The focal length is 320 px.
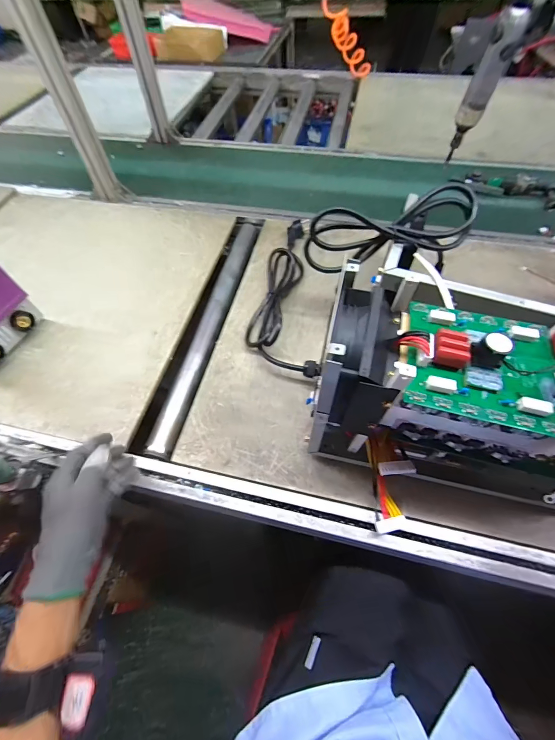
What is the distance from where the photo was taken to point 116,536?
77.4 centimetres

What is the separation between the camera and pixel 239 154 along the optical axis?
1008mm

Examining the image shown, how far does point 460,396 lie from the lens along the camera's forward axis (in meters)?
0.288

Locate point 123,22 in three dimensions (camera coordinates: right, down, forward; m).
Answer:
(-0.384, -0.862, 0.793)

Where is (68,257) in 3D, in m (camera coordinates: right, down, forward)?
(-0.473, -0.253, 0.710)

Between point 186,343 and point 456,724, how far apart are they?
63.7 cm

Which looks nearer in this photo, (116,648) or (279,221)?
(279,221)

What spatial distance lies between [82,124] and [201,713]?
59.07 inches

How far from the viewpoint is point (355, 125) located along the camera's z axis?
1072 millimetres

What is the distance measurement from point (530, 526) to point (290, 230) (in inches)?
26.19

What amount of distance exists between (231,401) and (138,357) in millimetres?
192

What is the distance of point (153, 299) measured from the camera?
2.070ft

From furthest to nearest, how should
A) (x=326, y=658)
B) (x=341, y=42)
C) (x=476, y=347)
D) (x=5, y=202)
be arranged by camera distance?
(x=341, y=42) → (x=5, y=202) → (x=326, y=658) → (x=476, y=347)

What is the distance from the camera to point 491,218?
2.709 feet

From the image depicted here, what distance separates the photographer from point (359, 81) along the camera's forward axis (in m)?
1.242

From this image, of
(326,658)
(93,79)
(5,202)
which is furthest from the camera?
(93,79)

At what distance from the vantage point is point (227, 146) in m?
1.025

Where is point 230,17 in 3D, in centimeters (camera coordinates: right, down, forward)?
(-23.0, -171.4, 156.2)

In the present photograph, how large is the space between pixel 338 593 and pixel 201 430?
303 millimetres

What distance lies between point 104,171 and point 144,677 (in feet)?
4.528

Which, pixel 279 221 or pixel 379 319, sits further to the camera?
pixel 279 221

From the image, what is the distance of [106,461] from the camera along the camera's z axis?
35.5 cm
